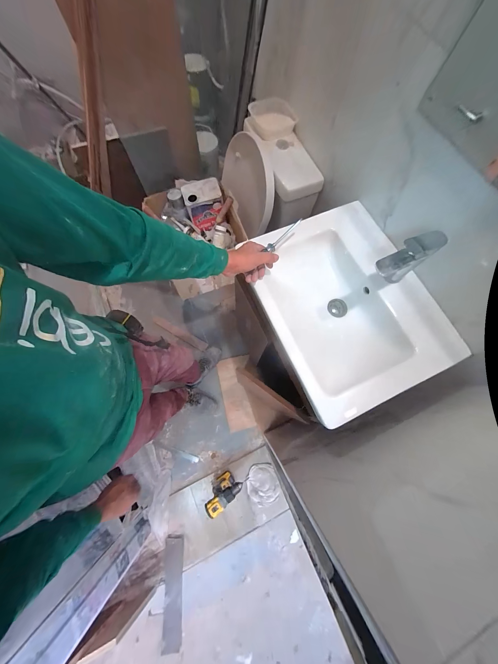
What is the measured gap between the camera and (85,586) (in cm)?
66.8

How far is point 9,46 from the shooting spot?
112.1 centimetres

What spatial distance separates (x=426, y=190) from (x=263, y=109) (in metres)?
0.654

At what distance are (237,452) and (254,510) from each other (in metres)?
0.268

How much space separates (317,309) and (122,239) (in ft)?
1.820

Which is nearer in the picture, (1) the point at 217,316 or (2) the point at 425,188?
(2) the point at 425,188

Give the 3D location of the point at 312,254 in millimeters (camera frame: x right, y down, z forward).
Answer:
(189, -232, 657)

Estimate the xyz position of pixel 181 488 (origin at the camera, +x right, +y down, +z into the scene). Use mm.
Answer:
(-346, 802, 1130)

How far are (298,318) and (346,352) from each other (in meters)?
0.172

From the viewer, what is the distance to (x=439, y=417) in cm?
59.7

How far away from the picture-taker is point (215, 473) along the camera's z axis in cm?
116.7

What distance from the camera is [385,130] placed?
66.5cm

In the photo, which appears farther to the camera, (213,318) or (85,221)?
(213,318)

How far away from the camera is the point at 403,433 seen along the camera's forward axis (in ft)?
2.074

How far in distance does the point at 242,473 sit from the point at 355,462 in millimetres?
832

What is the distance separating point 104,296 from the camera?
4.613 feet

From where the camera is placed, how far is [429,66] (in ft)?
1.648

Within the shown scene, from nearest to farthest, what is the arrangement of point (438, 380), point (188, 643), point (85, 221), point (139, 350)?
point (85, 221) < point (139, 350) < point (438, 380) < point (188, 643)

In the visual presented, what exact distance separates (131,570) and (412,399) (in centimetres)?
141.2

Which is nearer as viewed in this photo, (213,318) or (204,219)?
(204,219)

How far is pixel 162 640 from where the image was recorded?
95.2 cm

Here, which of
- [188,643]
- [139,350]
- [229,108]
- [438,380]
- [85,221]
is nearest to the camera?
[85,221]

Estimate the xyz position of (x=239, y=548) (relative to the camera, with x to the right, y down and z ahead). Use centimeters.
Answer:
(-4.9, 106.4, 108.0)
